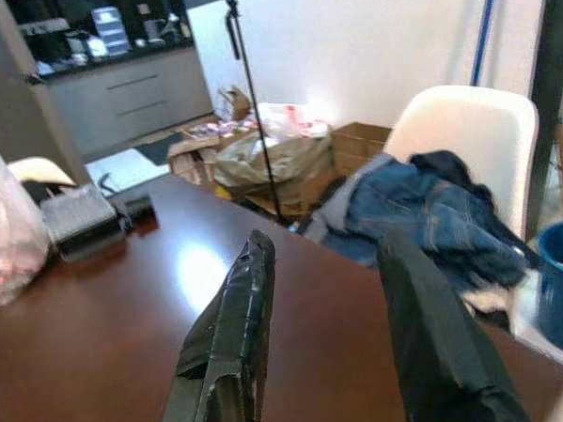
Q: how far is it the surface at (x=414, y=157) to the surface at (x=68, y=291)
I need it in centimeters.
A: Just about 63.8 centimetres.
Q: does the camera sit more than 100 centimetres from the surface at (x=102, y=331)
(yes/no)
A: No
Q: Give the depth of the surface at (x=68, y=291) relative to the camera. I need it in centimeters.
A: Somewhere near 52.9 centimetres.
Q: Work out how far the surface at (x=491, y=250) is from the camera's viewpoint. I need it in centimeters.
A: About 53.2 centimetres.
